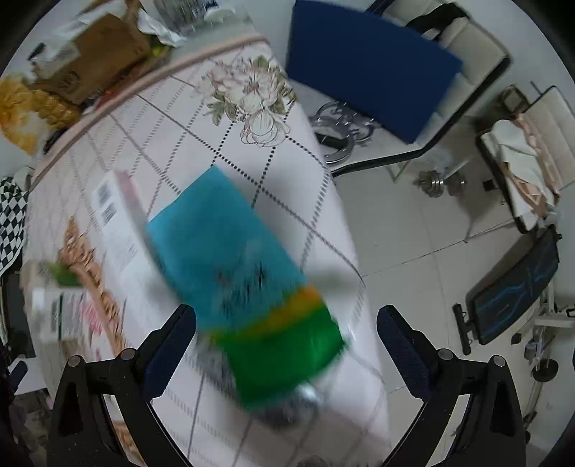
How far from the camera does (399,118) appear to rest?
46.1 cm

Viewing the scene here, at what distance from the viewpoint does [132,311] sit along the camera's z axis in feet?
0.62

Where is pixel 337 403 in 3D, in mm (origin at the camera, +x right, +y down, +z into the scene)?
(49, 147, 163)

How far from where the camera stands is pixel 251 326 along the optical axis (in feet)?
0.46

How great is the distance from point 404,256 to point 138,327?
980 millimetres

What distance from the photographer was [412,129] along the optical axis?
46.2cm

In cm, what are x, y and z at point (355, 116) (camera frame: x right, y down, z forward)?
(19.7, -36.1, 53.0)

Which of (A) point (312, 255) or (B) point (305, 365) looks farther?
(A) point (312, 255)

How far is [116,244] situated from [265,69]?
0.916 feet

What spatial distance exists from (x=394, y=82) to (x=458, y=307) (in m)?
1.01

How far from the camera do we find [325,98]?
555mm

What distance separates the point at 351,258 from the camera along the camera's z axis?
0.612ft

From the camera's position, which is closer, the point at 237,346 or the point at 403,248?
the point at 237,346

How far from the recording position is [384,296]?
86.6cm

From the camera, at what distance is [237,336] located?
0.14 m

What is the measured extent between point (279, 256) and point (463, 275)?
3.802 ft

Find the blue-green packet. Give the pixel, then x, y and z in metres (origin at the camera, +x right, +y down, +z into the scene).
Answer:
[248, 273], at (-0.025, 0.020, 0.148)

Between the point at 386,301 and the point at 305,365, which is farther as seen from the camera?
the point at 386,301
